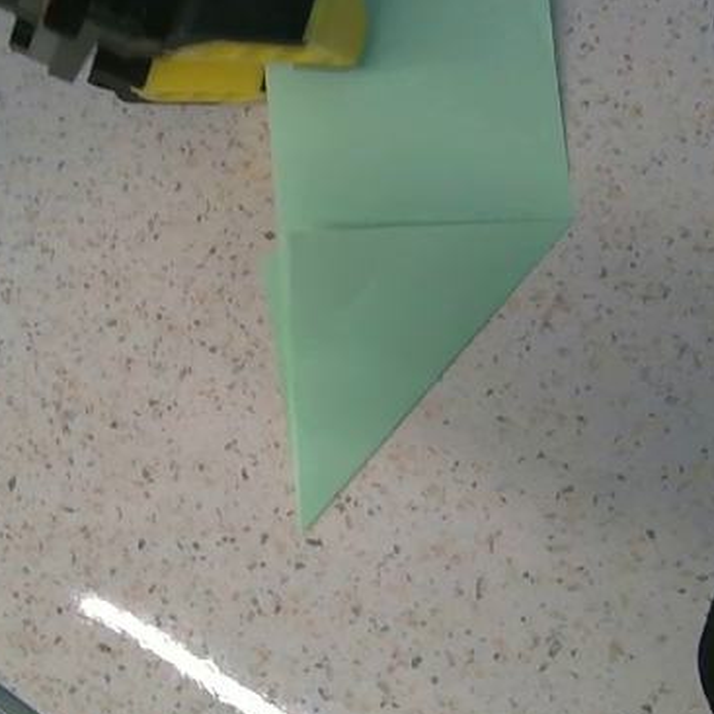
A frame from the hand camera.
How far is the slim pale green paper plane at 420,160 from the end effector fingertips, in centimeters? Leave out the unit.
20.6
